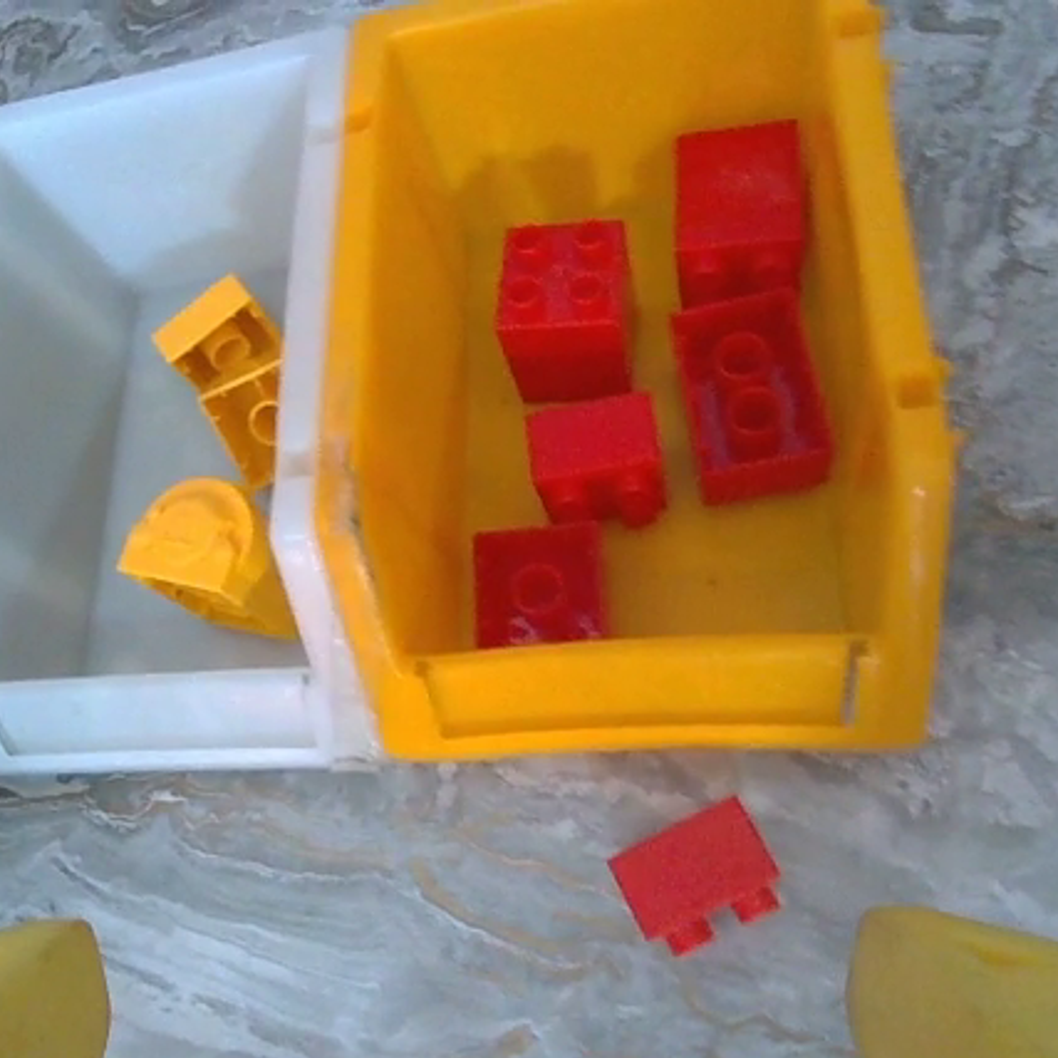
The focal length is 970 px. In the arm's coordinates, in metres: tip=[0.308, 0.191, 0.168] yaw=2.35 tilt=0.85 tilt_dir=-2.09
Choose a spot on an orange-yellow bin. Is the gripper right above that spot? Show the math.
Orange-yellow bin: pixel (638, 697)
Spot straight below the gripper: (666, 962)
Offset right in the picture ≈ 0.004 m
Offset up in the picture ≈ 0.054 m
Picture right, in the arm's axes = (cos(yaw), sin(yaw)) = (cos(2.35), sin(2.35)) = (-0.703, 0.711)
Picture up, in the arm's axes = (-sin(yaw), cos(yaw)) = (-0.711, -0.703)
Move = offset right × picture right + offset up × picture up = 0.004 × (-0.703, 0.711) + 0.054 × (-0.711, -0.703) = (-0.041, -0.035) m
Target = tip + move = (0.308, 0.191) + (-0.041, -0.035) = (0.267, 0.156) m
Distance to move = √((-0.041)² + (-0.035)²) = 0.054 m
Lined up (within 0.02 m)? 0.054 ≥ 0.02, so no
